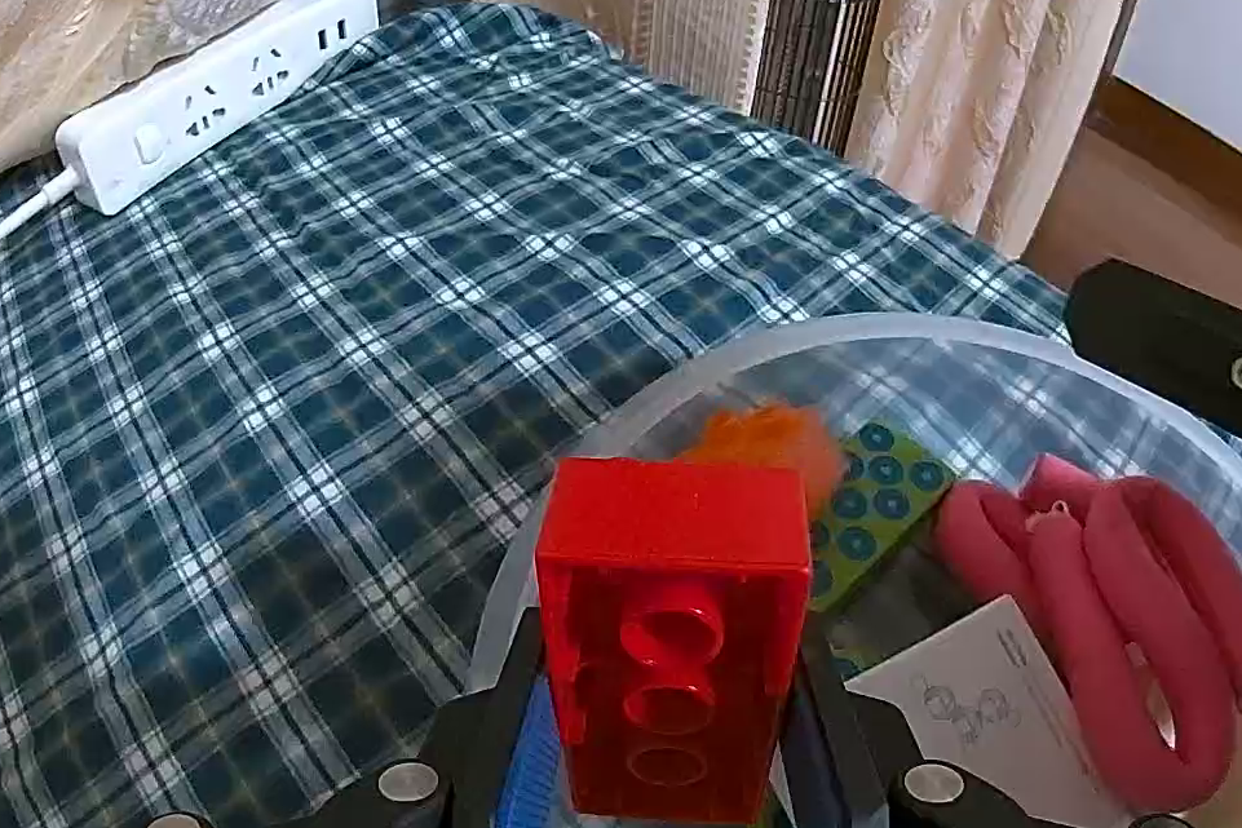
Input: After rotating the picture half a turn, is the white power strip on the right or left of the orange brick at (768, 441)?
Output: right
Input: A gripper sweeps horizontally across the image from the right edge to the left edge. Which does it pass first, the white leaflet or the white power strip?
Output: the white leaflet
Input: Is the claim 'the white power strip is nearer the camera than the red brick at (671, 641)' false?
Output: yes
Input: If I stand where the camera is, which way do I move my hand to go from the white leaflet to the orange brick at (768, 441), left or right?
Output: left
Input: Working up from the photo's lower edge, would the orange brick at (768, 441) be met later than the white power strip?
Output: no
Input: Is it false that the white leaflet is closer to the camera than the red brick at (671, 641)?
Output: yes
